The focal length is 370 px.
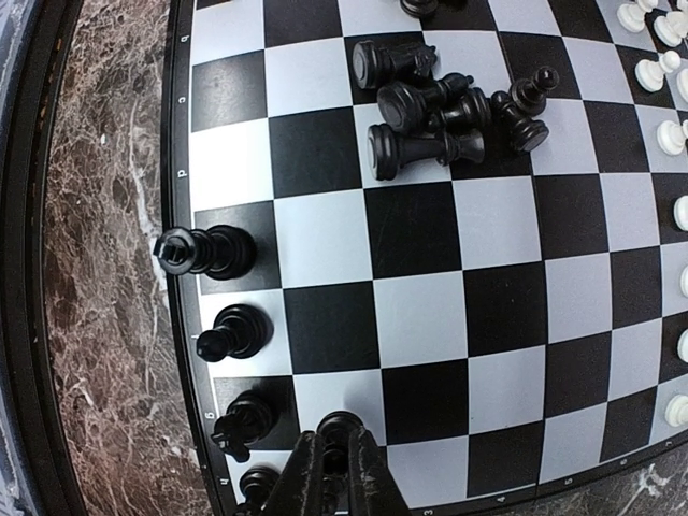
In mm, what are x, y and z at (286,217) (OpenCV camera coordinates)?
(-17, -14, 128)

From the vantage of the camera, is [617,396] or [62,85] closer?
[617,396]

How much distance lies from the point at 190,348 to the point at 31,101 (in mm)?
186

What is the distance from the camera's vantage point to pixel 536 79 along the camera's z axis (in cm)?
10.2

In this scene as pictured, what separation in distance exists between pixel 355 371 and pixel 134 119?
0.151 m

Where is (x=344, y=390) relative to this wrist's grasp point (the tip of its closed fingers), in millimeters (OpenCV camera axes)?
(3, -5, 33)

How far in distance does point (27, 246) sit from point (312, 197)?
0.556ft

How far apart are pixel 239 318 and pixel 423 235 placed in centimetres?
6.8

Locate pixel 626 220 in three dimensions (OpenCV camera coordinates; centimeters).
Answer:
(11.9, -1.5, 11.7)

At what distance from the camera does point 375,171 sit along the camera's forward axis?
0.112 m

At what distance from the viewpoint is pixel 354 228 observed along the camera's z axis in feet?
0.413

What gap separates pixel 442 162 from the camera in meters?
0.118

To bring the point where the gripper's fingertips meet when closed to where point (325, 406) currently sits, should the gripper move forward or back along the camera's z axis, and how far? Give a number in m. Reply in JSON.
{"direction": "forward", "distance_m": 0.033}

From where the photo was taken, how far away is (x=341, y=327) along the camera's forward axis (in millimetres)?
126

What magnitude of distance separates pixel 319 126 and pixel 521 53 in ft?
0.294

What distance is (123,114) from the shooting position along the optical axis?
5.99 inches

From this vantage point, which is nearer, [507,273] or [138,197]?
[507,273]

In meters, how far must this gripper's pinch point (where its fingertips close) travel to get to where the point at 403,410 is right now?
0.040

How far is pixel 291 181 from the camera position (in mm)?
128

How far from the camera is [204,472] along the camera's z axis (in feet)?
0.433

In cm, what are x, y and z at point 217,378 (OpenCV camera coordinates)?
(-4.4, 4.5, 13.0)

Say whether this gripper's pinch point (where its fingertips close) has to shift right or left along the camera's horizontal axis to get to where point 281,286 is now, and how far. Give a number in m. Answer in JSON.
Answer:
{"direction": "left", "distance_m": 0.019}

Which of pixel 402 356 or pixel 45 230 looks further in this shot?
pixel 45 230

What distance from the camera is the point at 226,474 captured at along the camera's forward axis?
0.130 metres

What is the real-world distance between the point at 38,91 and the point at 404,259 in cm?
23.1
